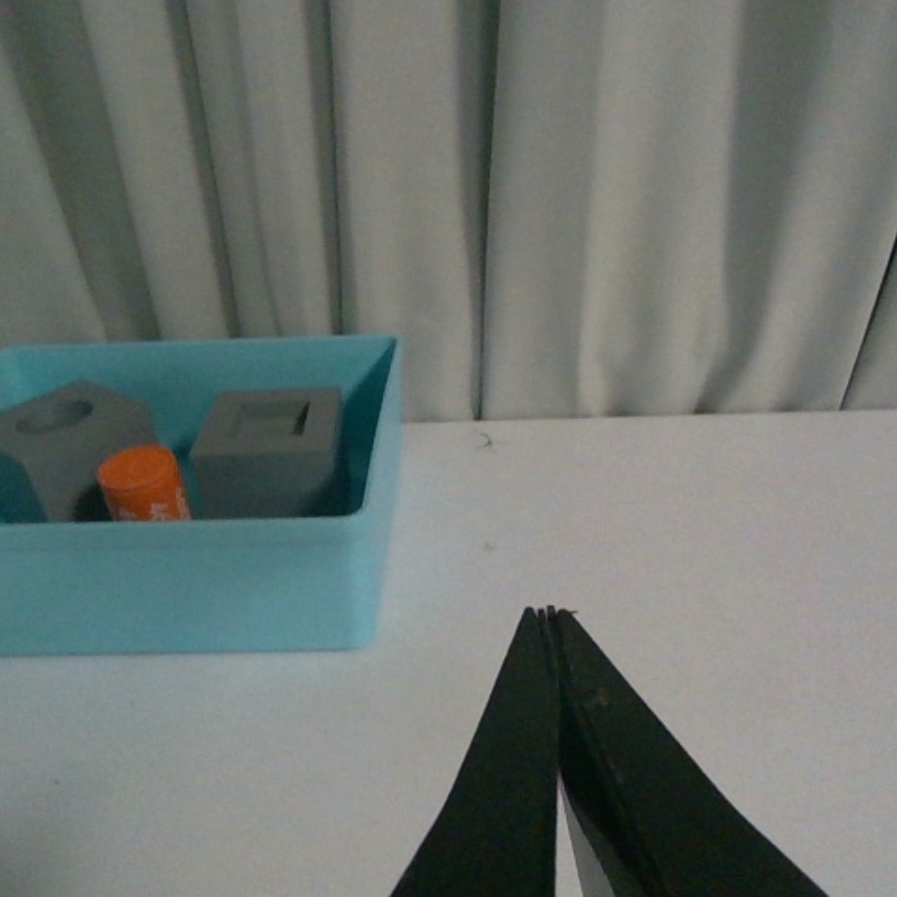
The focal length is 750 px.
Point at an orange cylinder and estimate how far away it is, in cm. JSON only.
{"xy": [142, 486], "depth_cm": 44.5}
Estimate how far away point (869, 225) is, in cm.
56.2
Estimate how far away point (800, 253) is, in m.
0.58
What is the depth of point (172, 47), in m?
0.49
